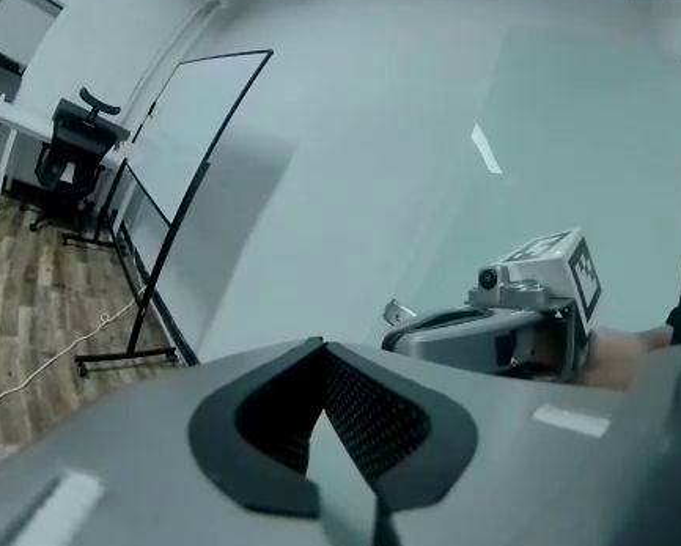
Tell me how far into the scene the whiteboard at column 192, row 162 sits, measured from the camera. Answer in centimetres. approximately 84.0cm
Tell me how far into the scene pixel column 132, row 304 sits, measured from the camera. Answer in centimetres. approximately 130.9cm
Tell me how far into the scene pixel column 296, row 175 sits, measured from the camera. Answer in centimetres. approximately 105.4cm
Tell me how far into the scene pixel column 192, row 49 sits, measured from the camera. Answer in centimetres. approximately 148.0cm
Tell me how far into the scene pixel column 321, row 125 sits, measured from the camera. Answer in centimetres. approximately 101.2cm
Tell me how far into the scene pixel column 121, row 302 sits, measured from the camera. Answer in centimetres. approximately 124.5cm
